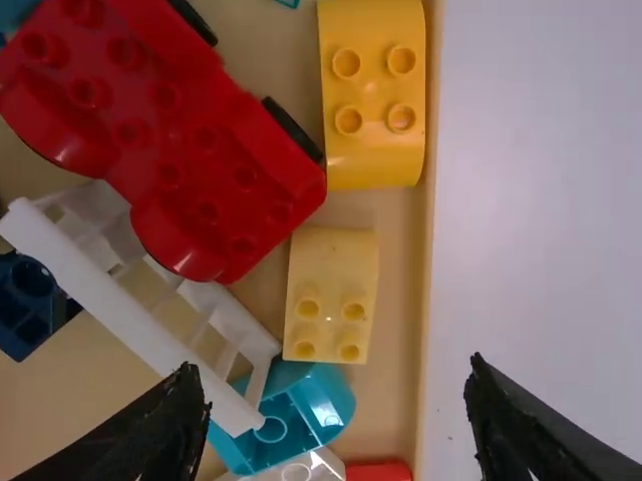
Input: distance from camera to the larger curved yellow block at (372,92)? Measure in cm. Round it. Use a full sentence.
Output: The picture puts the larger curved yellow block at (372,92) at a depth of 12 cm.
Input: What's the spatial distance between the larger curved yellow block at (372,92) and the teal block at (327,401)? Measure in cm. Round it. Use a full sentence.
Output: As the crow flies, the larger curved yellow block at (372,92) to the teal block at (327,401) is 11 cm.
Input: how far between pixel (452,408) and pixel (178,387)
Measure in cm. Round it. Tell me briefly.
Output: Straight-line distance, pixel (452,408) to pixel (178,387): 15 cm.
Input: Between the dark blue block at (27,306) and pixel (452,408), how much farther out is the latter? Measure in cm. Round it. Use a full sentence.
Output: Compared with the dark blue block at (27,306), pixel (452,408) is farther from the lens by 6 cm.
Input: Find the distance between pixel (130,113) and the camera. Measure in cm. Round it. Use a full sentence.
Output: The depth of pixel (130,113) is 12 cm.
